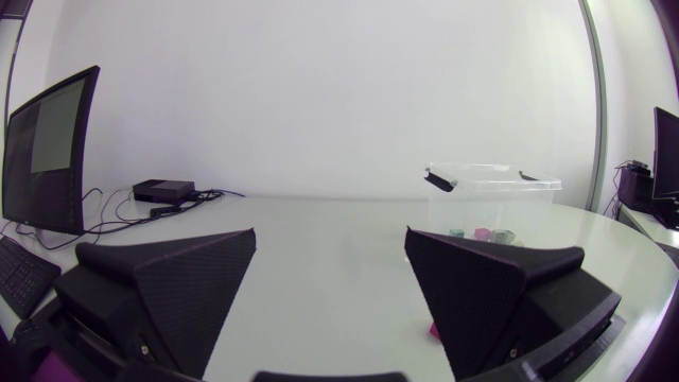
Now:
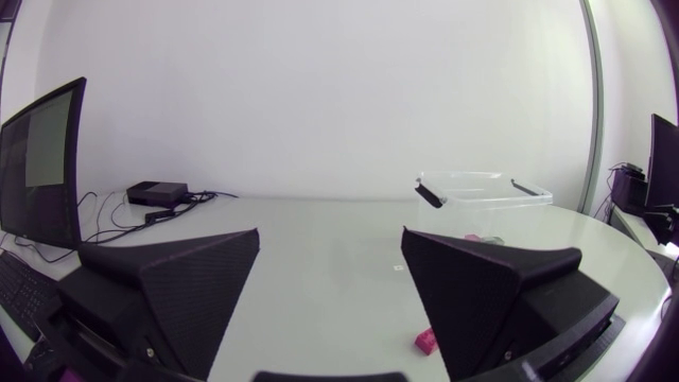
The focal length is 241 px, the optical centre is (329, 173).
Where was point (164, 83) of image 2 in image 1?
[174, 82]
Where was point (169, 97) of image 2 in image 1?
[178, 96]
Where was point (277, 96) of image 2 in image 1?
[285, 95]
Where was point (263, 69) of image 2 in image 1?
[272, 69]
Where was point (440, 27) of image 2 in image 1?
[444, 28]
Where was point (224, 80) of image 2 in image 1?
[233, 79]
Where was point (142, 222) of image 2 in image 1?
[147, 216]
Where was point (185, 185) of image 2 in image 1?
[191, 183]
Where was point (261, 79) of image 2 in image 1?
[269, 78]
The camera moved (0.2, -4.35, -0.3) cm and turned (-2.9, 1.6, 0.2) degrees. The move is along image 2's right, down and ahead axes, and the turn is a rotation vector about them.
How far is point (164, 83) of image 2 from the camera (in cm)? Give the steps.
In image 1: (174, 82)
Lens distortion: too large to triangulate
Estimated depth ≈ 71.4 cm
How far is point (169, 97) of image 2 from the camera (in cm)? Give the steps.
In image 1: (178, 96)
Lens distortion: too large to triangulate
Estimated depth ≈ 72.8 cm
